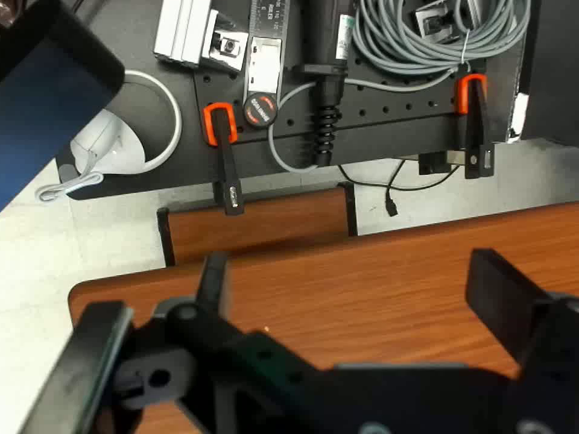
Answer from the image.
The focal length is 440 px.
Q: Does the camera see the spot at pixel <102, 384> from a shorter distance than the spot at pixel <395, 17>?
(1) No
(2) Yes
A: 2
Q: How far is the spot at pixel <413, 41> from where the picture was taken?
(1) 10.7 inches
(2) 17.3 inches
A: 2
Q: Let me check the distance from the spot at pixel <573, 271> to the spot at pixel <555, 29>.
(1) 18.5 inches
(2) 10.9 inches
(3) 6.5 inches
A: 2
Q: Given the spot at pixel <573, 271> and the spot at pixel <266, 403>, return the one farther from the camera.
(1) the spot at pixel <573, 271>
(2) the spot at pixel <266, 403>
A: 1
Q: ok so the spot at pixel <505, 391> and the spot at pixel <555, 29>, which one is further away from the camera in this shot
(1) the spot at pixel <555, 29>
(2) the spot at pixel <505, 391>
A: 1
